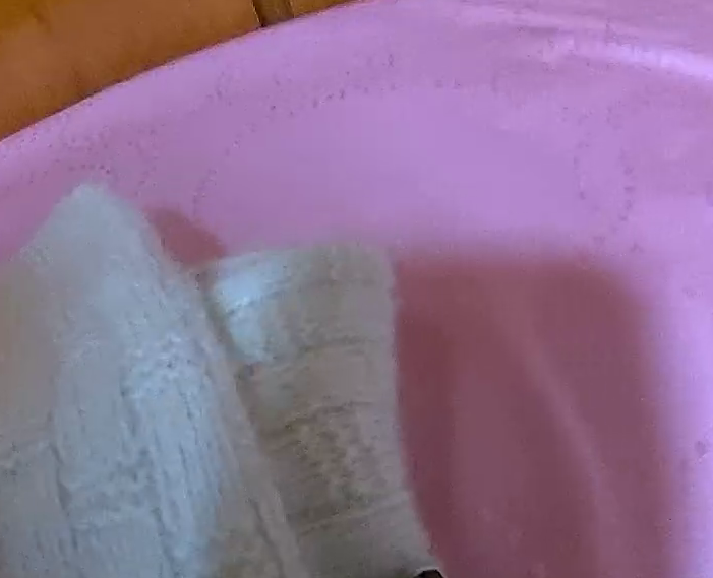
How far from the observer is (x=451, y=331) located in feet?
0.554

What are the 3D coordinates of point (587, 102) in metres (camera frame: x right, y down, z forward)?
(0.102, -0.083, 0.251)

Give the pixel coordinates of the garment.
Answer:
[103,474]

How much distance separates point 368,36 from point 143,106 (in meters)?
0.133

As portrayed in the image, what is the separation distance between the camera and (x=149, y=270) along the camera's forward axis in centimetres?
13.2

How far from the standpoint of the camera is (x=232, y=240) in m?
0.214

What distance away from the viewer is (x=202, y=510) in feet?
0.310

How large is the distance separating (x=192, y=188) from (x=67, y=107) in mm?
207

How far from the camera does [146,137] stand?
0.966 feet

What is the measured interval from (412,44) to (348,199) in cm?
15.0

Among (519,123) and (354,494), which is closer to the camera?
(354,494)

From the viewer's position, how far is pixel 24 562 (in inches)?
3.52

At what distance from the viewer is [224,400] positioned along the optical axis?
10.7 cm

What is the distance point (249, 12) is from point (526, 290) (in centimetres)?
31.5

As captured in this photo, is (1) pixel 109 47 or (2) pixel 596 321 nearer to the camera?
(2) pixel 596 321

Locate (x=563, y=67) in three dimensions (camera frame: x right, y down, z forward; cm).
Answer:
(10.3, -10.8, 27.8)

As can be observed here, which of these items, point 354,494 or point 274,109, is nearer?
point 354,494

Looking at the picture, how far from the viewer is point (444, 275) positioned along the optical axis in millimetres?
185
